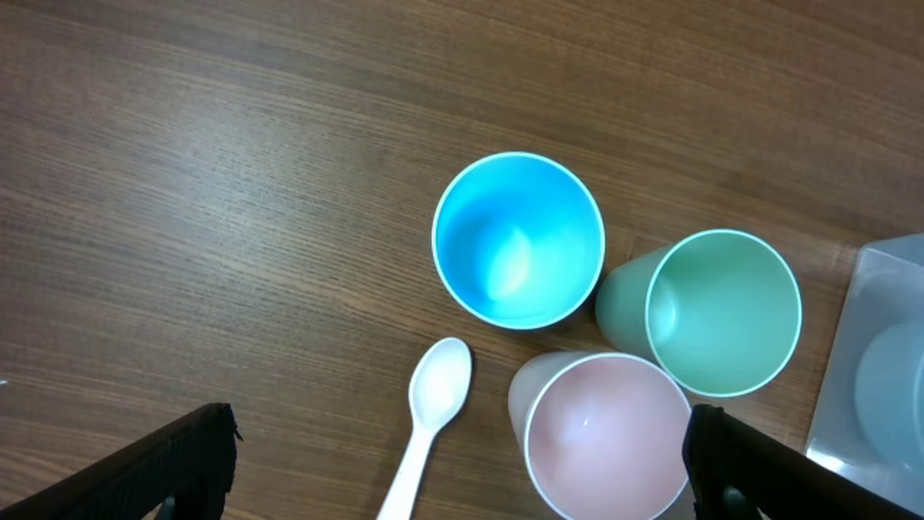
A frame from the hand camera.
If only the green cup at [700, 302] can be moved, which way, right or left, should it go in the camera image to line up with the gripper? Answer: left
Which direction, right or left as seen in the image, should the green cup at [700, 302] be nudged to get it closer to the spoon at [441, 377]? Answer: left
